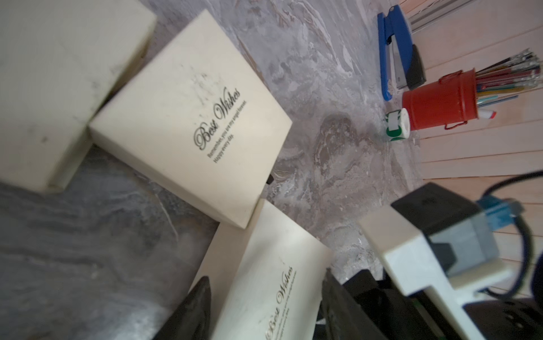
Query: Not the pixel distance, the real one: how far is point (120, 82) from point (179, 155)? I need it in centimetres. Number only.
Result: 3.9
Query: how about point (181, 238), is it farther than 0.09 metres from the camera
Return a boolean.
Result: true
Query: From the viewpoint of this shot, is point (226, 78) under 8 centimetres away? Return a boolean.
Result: false
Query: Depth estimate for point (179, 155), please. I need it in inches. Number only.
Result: 3.4
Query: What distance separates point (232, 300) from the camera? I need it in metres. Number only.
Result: 0.090
